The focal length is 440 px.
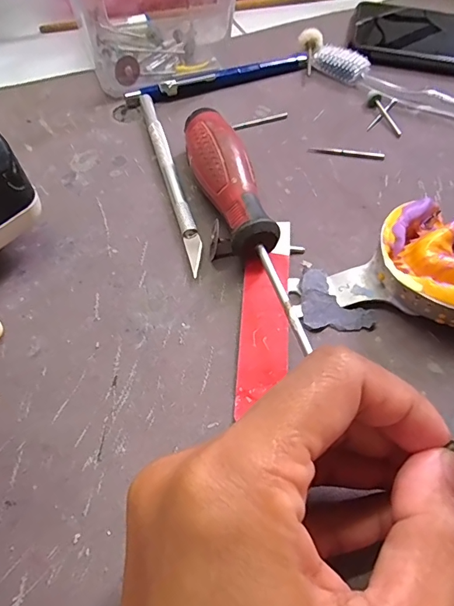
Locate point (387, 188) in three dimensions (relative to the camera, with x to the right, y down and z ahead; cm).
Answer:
(8.9, -6.3, 24.1)

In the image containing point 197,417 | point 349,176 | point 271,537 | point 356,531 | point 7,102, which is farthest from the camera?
point 7,102

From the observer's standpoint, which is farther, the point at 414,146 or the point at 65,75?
the point at 65,75

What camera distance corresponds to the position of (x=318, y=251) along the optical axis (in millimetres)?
214

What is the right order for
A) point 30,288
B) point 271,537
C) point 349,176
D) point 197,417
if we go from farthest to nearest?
point 349,176 → point 30,288 → point 197,417 → point 271,537

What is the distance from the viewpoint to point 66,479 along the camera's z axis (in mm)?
153

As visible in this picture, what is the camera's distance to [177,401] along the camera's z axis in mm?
170

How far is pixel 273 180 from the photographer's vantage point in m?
0.24

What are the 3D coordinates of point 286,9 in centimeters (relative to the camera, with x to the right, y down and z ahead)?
(4.8, -23.8, 35.2)

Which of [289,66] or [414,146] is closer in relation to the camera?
[414,146]

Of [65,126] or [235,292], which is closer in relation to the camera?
[235,292]

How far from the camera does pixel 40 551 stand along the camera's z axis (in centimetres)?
14.1

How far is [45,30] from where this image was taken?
0.32 m

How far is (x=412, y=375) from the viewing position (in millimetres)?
180

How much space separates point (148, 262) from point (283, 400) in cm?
12.6

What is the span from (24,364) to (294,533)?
134 millimetres

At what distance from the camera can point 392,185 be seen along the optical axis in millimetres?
243

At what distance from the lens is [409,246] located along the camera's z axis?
0.650 feet

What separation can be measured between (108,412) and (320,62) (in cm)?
26.8

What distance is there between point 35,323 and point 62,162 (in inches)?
4.14

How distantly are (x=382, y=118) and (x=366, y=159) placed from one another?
0.04 m

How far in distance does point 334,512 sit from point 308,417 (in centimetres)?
5.4

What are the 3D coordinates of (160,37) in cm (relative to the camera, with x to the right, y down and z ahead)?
(-4.6, -18.5, 30.4)
